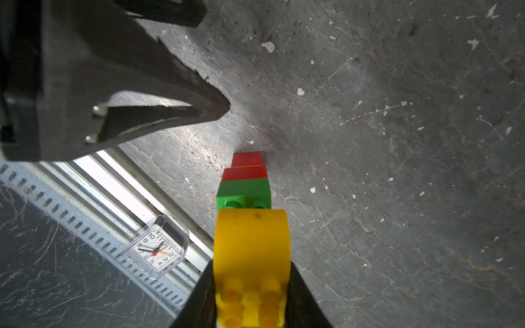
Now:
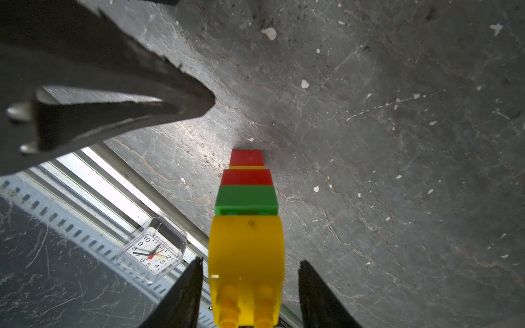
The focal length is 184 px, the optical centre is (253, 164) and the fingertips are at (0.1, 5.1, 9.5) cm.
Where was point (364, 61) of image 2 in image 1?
[354, 71]
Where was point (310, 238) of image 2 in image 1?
[308, 238]
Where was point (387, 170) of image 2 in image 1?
[380, 172]
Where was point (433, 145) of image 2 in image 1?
[422, 149]
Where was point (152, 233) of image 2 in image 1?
[157, 230]
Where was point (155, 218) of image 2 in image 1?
[160, 217]
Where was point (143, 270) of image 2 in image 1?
[147, 268]
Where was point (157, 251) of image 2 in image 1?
[161, 248]
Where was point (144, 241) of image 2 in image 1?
[149, 238]
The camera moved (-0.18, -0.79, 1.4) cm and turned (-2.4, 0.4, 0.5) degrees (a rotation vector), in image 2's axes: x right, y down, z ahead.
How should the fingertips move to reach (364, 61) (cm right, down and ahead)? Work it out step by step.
In image 1: (354, 71)
Lens distortion: small
With the camera's turn undone = (354, 71) rotated by (2.4, -0.4, -0.5) degrees = (354, 61)
Disparity in x = 354 − 364 = -10 px
Pixels from centre = 354 − 253 = 101 px
Depth = (focal length × move right − pixels from centre × move ahead) / disparity = (184 × (-0.18) − 101 × 1.4) / (-10) = (-33.12 − 141.4) / (-10) = -174.52 / (-10) = 17.5 cm
Right of the camera ≈ 10.6 cm
Down from the camera ≈ -9.3 cm
From the fingertips = (right, down, depth) − fingertips = (10.6, -9.3, 17.5) − (0.1, 5.1, 9.5) = (10.5, -14.4, 8.0) cm
If I closed now, would that point be between the fingertips? no
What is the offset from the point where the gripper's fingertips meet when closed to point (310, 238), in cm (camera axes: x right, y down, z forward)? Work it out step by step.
In image 1: (308, 238)
Lens distortion: small
With the camera's turn undone = (308, 238) rotated by (2.4, -0.4, -0.5) degrees = (306, 229)
Disparity in y = 229 − 238 = -9 px, too small to triangulate
Depth ≈ 25.3 cm
Right of the camera ≈ 7.9 cm
Down from the camera ≈ 9.5 cm
From the fingertips = (right, down, depth) − fingertips = (7.9, 9.5, 25.3) − (0.1, 5.1, 9.5) = (7.8, 4.4, 15.8) cm
If I closed now, would that point be between the fingertips? no
